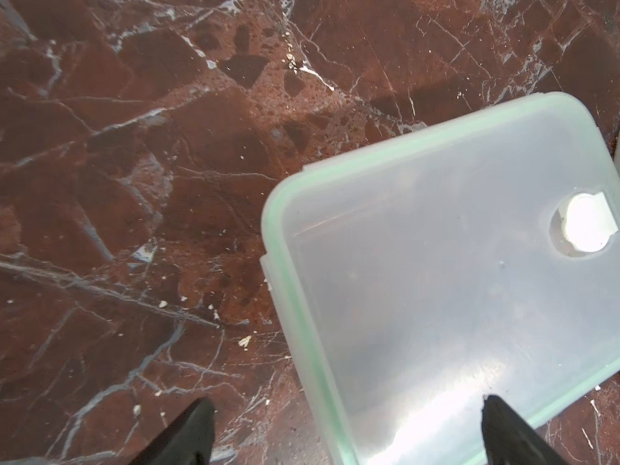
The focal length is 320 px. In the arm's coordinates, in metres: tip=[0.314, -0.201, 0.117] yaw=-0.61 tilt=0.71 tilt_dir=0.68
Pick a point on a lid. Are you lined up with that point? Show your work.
Lid: at (463, 276)
Spot straight below the gripper: (330, 387)
Gap right in the picture ≈ 0.061 m
Gap up in the picture ≈ 0.043 m
Picture right, in the arm's axes = (cos(yaw), sin(yaw)) = (cos(-0.61), sin(-0.61)) = (0.820, -0.573)
Picture up, in the arm's axes = (-sin(yaw), cos(yaw)) = (0.573, 0.820)
Move = gap right · picture right + gap up · picture up = 0.061 · (0.820, -0.573) + 0.043 · (0.573, 0.820) = (0.075, 0.000) m
New position = tip + move = (0.314, -0.201) + (0.075, 0.000) = (0.389, -0.201) m
Distance to move = √(0.075² + 0.000²) = 0.075 m
Lined up (within 0.02 m)? 0.075 ≥ 0.02, so no
